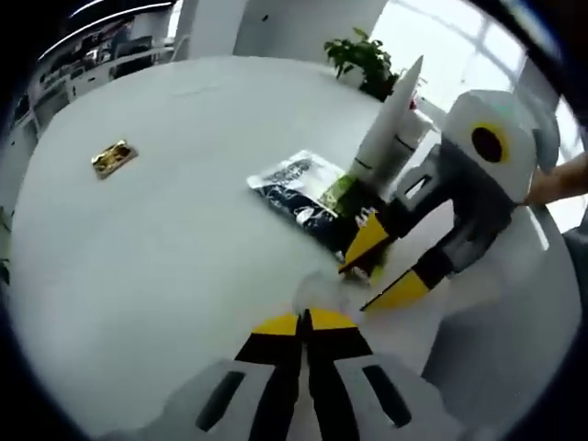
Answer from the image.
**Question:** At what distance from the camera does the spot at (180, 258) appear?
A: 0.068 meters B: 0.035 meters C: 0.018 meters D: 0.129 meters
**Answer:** D: 0.129 meters

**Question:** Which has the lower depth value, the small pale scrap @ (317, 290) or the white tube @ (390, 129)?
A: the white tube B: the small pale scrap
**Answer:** B: the small pale scrap

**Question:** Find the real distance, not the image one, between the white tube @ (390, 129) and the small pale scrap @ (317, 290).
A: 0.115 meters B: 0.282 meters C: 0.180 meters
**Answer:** C: 0.180 meters

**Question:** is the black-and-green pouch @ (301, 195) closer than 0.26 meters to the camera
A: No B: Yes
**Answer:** B: Yes

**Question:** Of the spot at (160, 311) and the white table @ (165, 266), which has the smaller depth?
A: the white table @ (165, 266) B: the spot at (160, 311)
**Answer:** B: the spot at (160, 311)

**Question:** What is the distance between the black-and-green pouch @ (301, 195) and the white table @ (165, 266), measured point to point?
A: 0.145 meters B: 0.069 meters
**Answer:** A: 0.145 meters

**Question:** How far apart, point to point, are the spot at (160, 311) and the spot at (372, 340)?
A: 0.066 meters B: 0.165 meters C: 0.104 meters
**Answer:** B: 0.165 meters

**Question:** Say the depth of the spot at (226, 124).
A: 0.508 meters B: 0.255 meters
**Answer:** B: 0.255 meters

